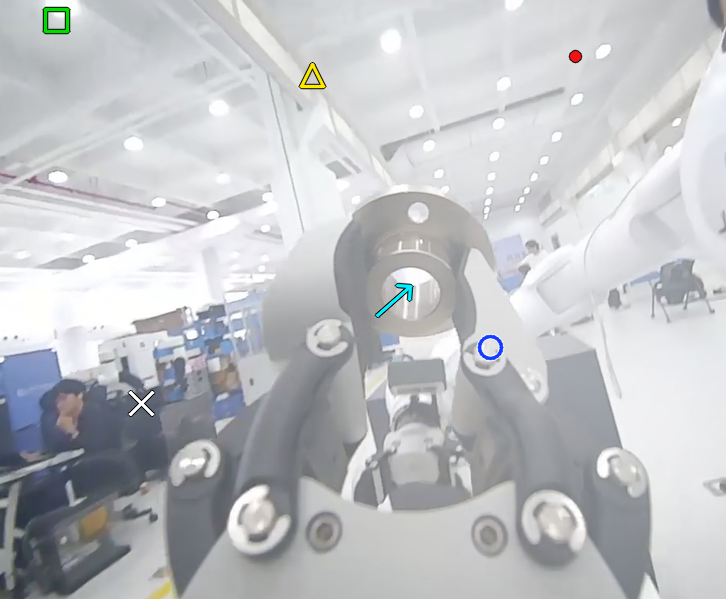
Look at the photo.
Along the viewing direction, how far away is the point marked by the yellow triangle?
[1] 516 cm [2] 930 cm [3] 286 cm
[1]
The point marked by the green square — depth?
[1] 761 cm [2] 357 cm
[2]
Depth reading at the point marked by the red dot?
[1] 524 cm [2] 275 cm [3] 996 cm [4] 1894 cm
[1]
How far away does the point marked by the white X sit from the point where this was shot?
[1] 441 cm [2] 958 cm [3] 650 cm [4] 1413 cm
[1]
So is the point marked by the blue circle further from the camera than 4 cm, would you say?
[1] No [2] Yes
[2]
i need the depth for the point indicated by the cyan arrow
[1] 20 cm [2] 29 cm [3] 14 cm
[3]
